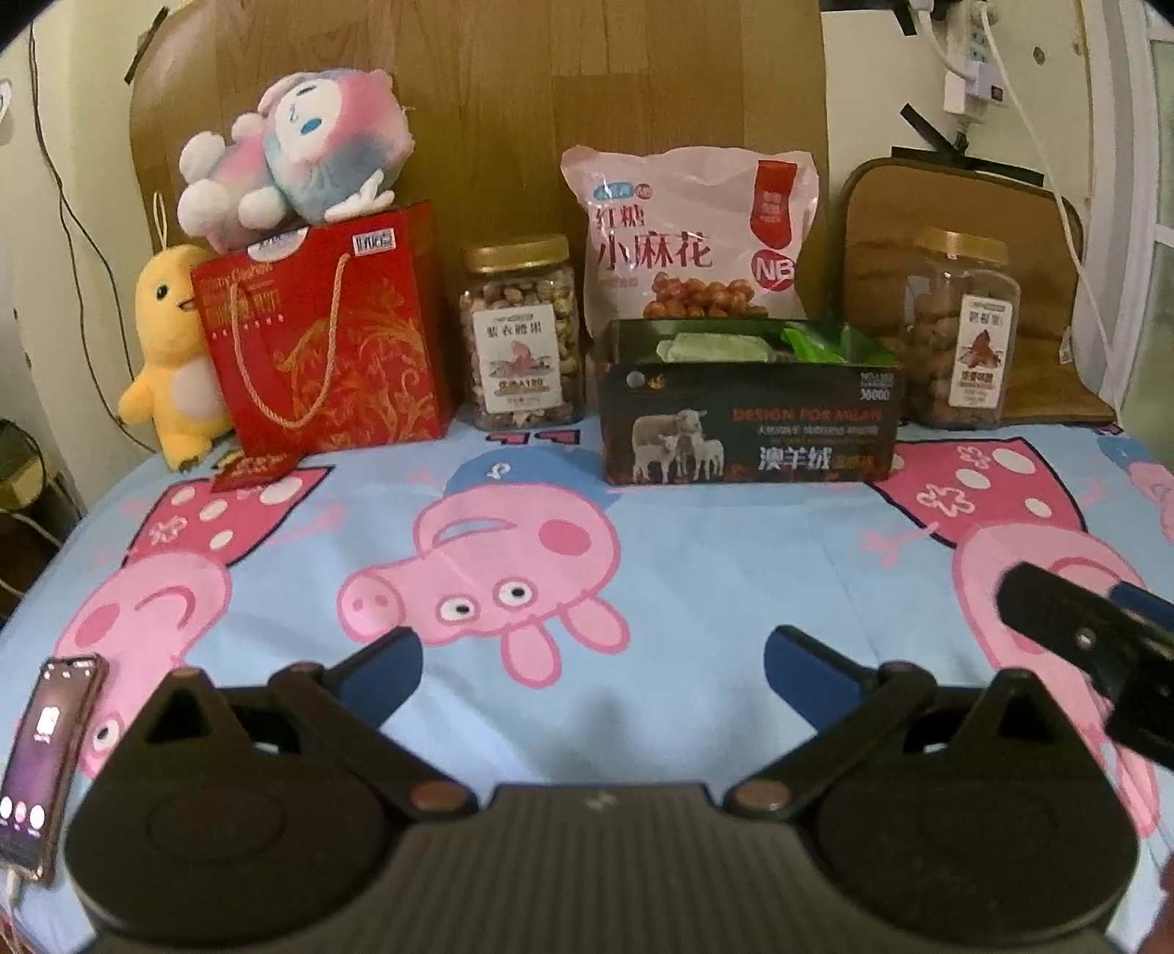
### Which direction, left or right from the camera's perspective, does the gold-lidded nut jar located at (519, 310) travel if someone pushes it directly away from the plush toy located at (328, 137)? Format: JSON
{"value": "right"}

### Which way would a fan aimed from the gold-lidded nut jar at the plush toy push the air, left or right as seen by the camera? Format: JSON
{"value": "left"}

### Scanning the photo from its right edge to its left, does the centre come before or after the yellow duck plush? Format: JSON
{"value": "before"}

